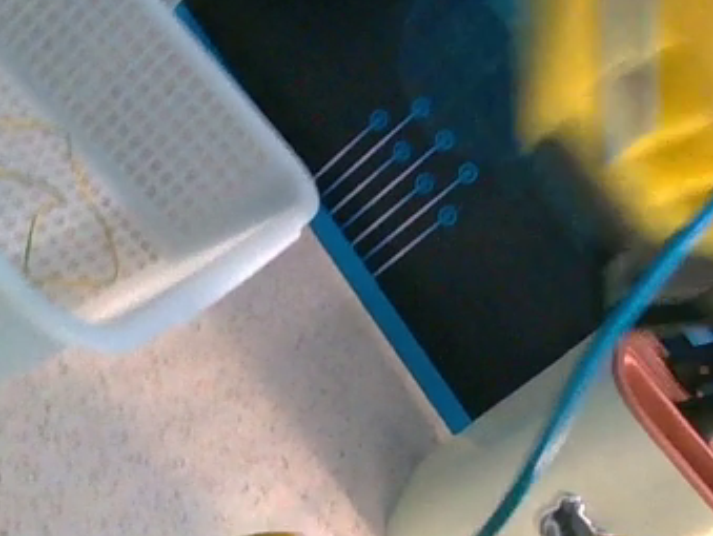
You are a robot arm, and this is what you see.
1. If I'm looking through this camera, how far away is the spot at pixel (x=114, y=200)? Answer in inches. Digits only.
21.8
2. Is the gap between the camera and the spot at pixel (x=661, y=528) smaller than 40 inches? Return a boolean.
True
3. Is the camera more than 50 inches away from the spot at pixel (x=341, y=448)? Return a boolean.
False
